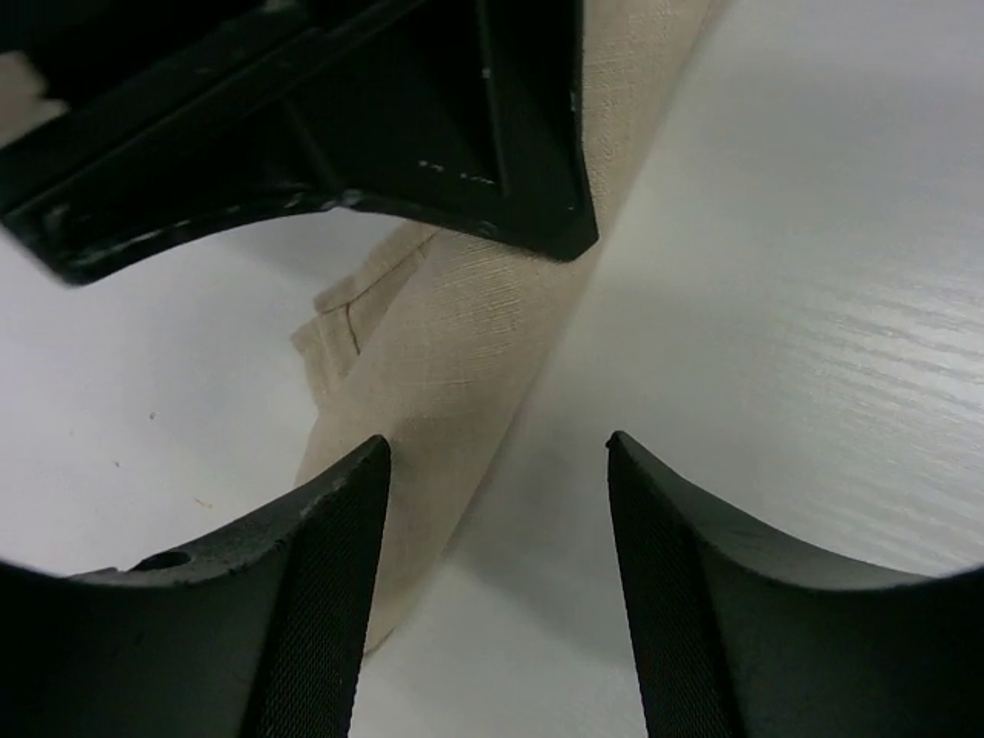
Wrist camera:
In the left-right direction, the cloth at column 422, row 349 is displaced from the claw by 1.9 cm to the left.
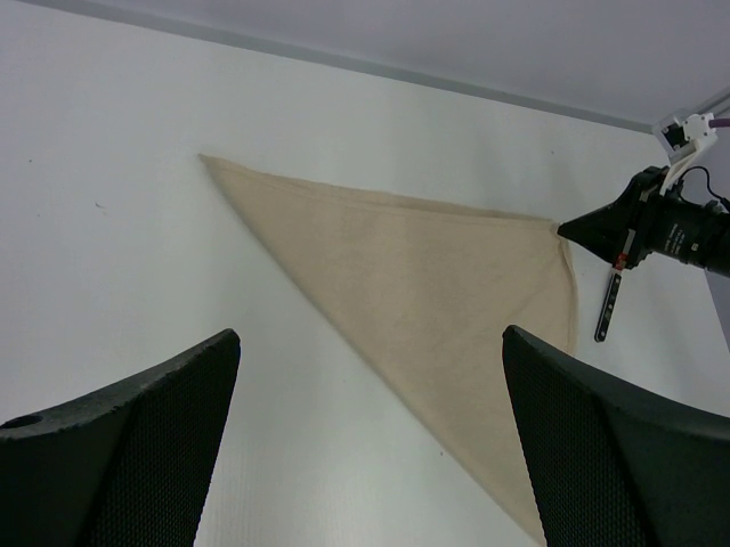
In the left-right direction, the cloth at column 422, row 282 is displaced from the claw by 6.4 cm to the right.
